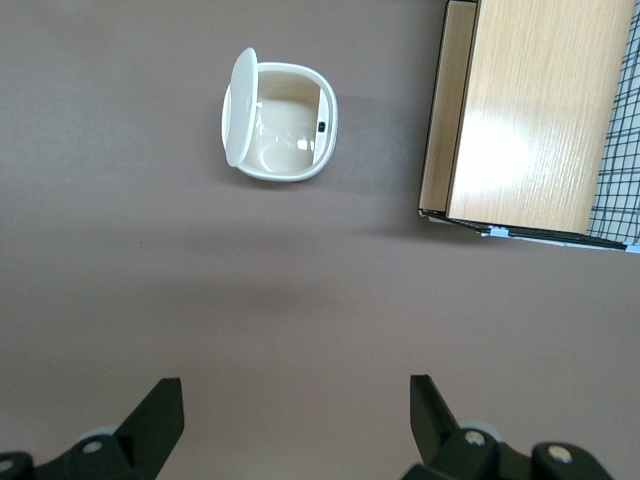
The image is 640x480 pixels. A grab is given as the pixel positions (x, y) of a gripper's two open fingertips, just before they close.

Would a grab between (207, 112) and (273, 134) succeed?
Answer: Yes

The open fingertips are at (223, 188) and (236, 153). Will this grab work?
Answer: No

